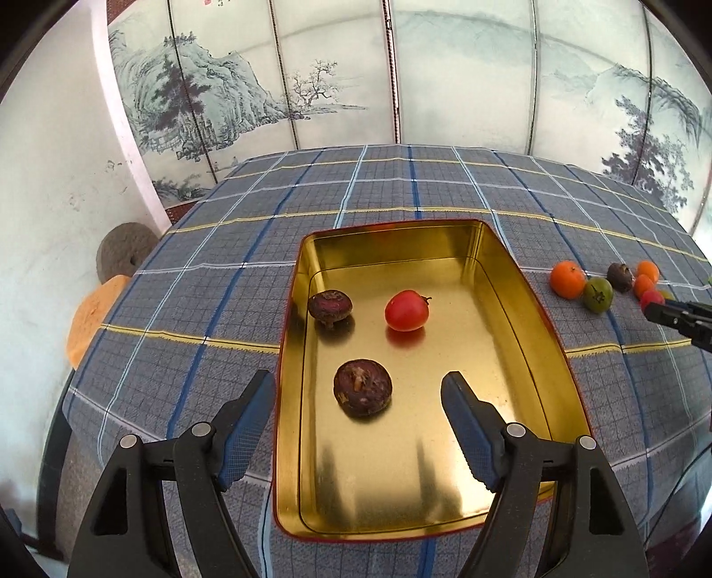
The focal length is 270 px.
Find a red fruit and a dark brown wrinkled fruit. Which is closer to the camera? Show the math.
Red fruit: pixel (406, 311), depth ~ 19.9 cm
Dark brown wrinkled fruit: pixel (362, 382), depth ~ 16.3 cm
Comparison: 16.3 < 19.9
Closer: dark brown wrinkled fruit
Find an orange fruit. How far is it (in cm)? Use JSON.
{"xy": [567, 279], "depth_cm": 20.4}
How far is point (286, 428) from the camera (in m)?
0.140
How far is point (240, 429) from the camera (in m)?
0.075
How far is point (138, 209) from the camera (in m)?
1.200
